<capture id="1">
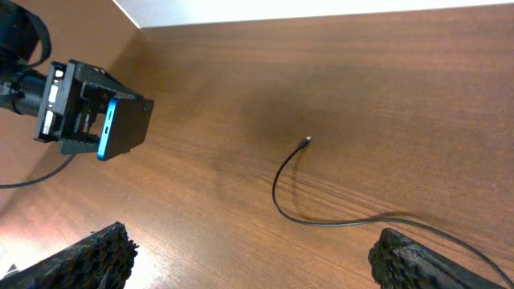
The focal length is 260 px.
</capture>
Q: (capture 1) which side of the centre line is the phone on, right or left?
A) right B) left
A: B) left
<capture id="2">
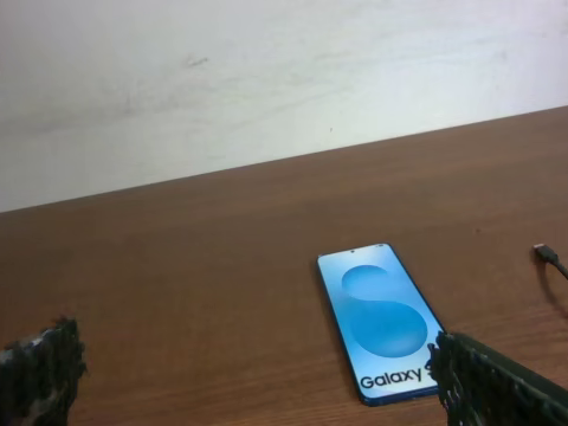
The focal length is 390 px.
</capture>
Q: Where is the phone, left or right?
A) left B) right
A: B) right
